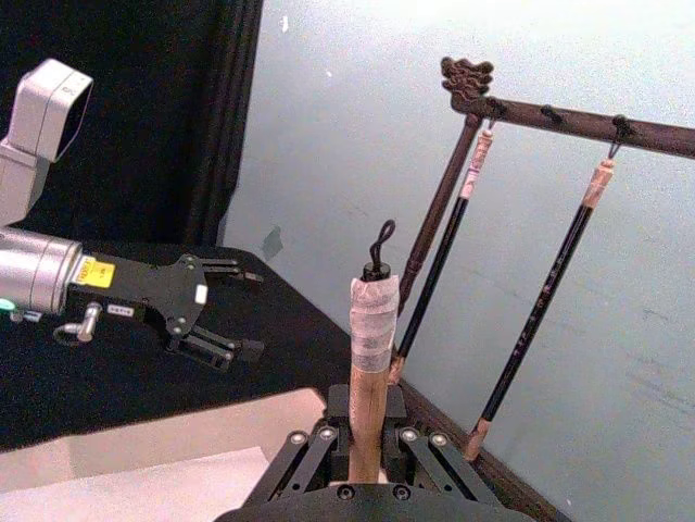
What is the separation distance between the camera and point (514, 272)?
474 mm

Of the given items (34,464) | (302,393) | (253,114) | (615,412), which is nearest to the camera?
(34,464)

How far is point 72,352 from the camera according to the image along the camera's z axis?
1.469 ft

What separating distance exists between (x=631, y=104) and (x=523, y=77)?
0.384 ft

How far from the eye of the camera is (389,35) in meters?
0.618

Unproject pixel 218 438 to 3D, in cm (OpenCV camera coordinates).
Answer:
(-11.6, 16.3, 39.0)

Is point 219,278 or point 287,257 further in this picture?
point 287,257

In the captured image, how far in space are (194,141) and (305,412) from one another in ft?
2.238

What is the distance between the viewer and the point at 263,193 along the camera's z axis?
87.3cm

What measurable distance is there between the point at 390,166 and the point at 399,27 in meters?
0.197

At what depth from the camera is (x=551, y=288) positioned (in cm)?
26.3

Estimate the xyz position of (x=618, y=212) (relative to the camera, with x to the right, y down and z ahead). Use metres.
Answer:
(0.256, -0.046, 0.398)

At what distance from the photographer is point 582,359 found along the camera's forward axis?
1.373 ft

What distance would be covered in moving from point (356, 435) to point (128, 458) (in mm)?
293

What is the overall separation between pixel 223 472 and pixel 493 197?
1.299 feet

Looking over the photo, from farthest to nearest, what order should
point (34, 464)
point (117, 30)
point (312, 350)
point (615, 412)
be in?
point (117, 30), point (312, 350), point (615, 412), point (34, 464)

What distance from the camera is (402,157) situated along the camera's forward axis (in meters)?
0.598

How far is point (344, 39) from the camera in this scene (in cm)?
69.2

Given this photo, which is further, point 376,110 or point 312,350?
point 376,110

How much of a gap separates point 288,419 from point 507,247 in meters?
0.302

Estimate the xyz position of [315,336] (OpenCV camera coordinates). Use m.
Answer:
(-0.043, 0.110, 0.625)

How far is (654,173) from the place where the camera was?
37.7 cm

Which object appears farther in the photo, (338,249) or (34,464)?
(338,249)
